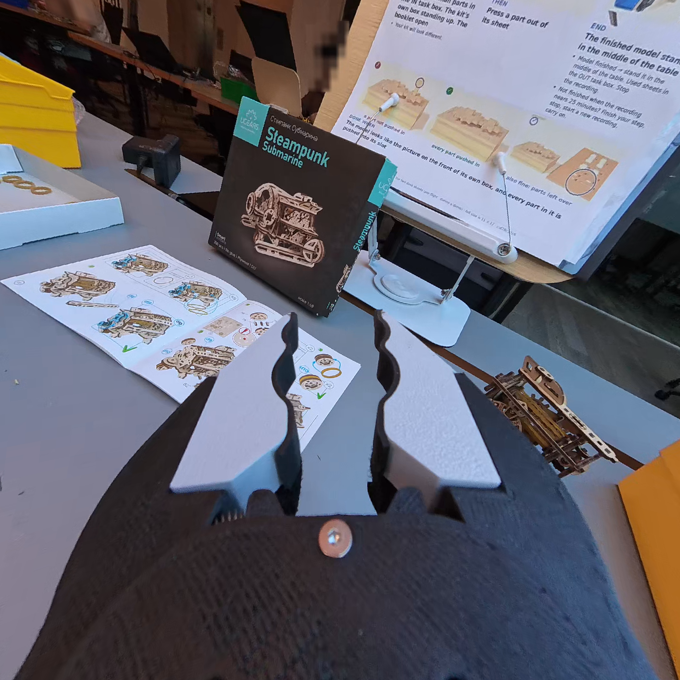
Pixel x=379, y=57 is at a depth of 12.1 in.
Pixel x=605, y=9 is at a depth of 9.2 in.
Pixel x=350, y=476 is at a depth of 8.3 in.
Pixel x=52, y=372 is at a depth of 8.1 in.
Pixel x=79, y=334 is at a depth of 9.2 in.
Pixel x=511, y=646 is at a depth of 1.5 in.
